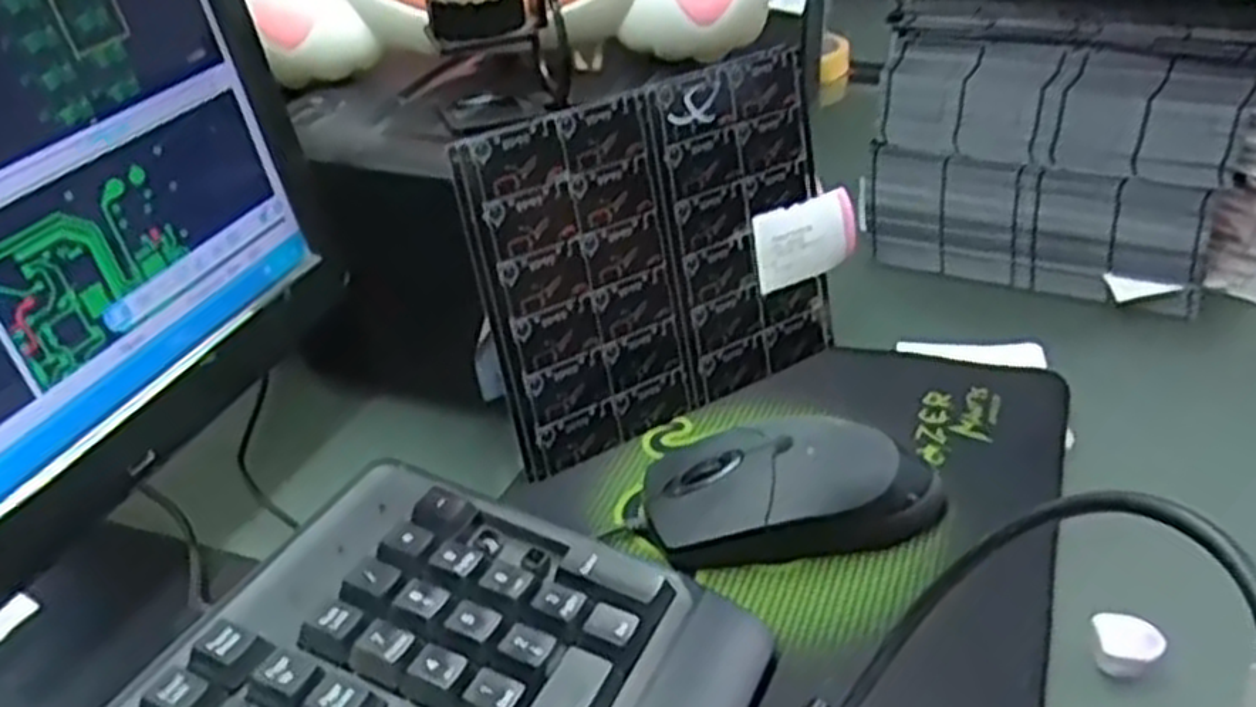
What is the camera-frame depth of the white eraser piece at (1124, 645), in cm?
32.9
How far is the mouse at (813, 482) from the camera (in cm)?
37.7
